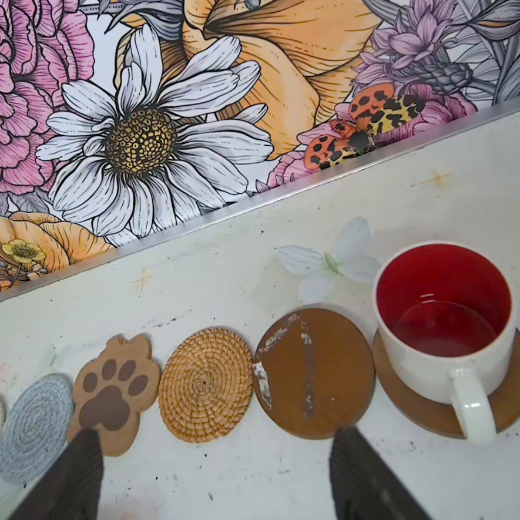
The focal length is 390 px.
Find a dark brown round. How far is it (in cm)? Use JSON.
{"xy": [315, 374], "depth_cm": 34.9}
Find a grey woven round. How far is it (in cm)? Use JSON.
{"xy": [33, 435], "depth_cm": 45.2}
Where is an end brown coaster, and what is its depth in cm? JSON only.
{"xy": [428, 413], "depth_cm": 29.6}
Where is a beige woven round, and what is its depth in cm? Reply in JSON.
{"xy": [205, 382], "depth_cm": 39.9}
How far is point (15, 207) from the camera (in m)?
0.575
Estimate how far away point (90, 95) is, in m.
0.459
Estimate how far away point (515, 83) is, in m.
0.467
